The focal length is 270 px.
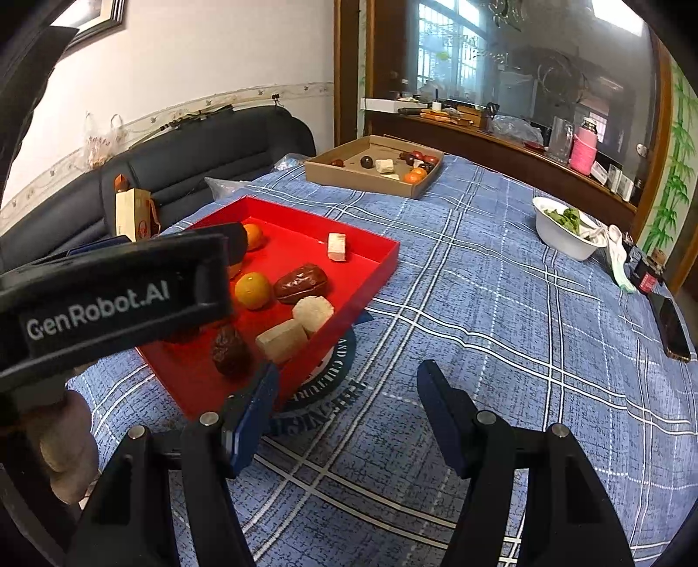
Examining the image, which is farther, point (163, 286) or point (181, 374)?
point (181, 374)

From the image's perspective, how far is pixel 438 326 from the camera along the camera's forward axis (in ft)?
0.74

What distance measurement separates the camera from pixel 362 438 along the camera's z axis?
0.15 m

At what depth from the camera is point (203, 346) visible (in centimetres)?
19.8

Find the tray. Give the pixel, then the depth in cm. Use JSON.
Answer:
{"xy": [384, 262], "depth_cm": 23.8}

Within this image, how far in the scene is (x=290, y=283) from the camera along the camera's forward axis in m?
0.23

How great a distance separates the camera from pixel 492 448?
58 mm

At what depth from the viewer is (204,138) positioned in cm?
88.3

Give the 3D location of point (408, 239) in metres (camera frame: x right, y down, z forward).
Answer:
(0.076, -0.067, 0.323)

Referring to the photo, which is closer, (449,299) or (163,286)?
(163,286)

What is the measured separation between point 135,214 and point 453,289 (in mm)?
976

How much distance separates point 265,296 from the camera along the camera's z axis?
223mm

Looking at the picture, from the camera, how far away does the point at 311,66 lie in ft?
3.73

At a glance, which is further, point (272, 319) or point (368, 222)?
point (368, 222)

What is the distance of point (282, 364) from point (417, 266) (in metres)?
0.18

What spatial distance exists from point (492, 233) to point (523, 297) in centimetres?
12.4

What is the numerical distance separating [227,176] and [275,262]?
958mm

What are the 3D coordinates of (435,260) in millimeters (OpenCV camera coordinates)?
(99, -38, 293)
